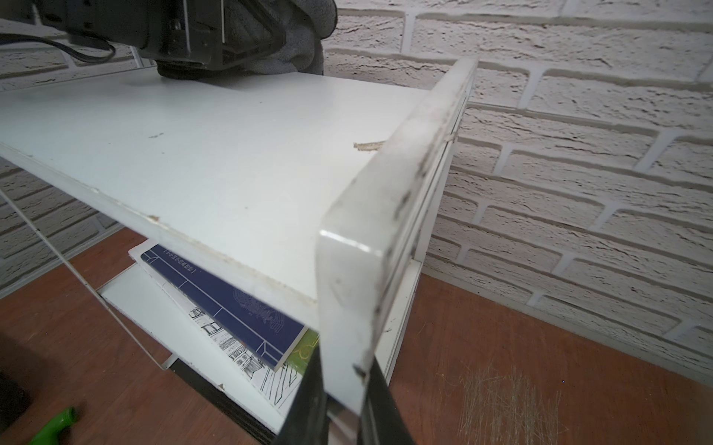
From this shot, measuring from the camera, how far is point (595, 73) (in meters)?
0.290

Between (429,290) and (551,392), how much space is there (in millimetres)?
209

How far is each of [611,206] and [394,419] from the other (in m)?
0.460

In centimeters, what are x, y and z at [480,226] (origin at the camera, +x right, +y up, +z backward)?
(24.2, -1.2, -44.8)

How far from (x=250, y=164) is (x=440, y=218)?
0.425 m

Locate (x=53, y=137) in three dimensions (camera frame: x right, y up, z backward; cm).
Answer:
(-15.6, 4.1, -13.3)

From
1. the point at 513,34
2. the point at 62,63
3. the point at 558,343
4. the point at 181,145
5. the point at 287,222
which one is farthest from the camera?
the point at 62,63

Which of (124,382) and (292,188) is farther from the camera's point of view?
(124,382)

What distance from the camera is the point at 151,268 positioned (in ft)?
1.034

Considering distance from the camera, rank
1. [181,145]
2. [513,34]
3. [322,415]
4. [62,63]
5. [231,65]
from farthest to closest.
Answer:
1. [62,63]
2. [513,34]
3. [231,65]
4. [181,145]
5. [322,415]

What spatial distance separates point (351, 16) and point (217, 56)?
0.273m

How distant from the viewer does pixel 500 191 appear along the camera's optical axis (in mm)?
402

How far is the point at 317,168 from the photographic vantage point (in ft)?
0.361

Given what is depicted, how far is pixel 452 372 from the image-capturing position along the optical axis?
1.226 ft

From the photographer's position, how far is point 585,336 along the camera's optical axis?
433 millimetres

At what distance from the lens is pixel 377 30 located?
36.5 centimetres

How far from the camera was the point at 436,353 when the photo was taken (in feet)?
1.289

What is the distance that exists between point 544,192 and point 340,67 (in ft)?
1.204

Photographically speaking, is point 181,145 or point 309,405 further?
point 181,145

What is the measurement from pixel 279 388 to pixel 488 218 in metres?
0.400

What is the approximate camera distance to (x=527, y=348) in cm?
40.1

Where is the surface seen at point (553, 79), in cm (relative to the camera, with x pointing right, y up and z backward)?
(25.7, 16.2, -30.8)

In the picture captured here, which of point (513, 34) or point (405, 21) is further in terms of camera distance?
point (405, 21)
